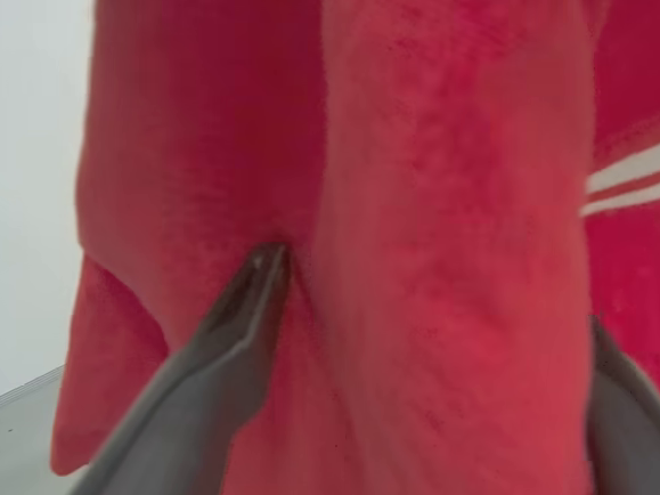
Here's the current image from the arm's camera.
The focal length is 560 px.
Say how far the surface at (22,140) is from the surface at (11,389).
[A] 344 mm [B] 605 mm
A
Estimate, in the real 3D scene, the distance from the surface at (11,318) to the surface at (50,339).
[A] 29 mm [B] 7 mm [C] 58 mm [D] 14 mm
C
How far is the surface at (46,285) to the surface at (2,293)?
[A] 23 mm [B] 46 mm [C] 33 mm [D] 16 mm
B
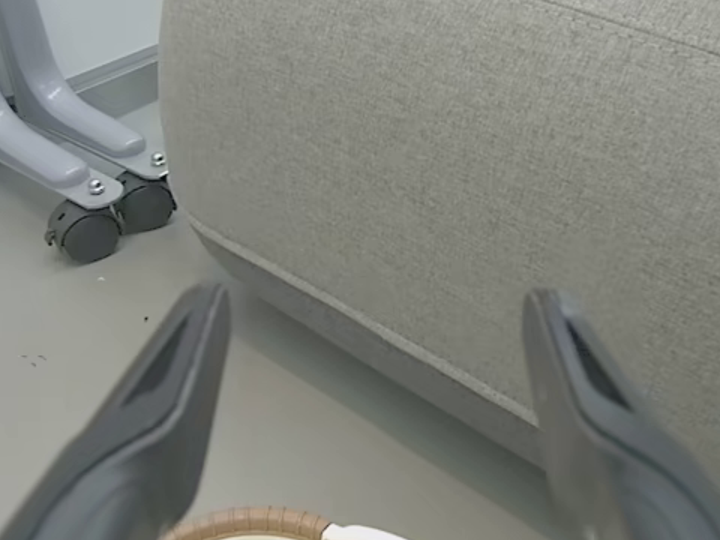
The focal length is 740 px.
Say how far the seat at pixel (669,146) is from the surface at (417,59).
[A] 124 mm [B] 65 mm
A
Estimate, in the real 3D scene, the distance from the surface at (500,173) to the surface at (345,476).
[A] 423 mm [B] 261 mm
B
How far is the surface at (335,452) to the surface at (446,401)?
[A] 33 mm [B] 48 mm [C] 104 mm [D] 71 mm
C
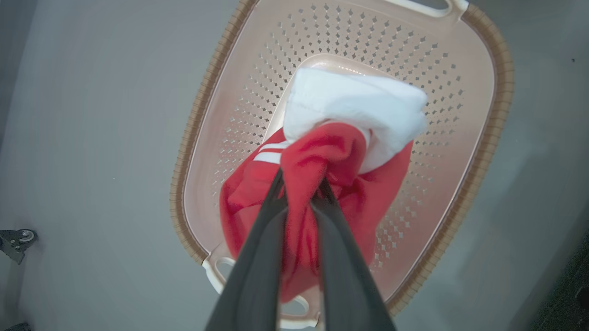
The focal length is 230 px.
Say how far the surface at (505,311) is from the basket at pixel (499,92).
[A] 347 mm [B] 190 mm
A
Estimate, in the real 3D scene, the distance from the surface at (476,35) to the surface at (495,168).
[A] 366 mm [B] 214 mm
B
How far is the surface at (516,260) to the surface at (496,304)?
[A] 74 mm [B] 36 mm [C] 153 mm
A
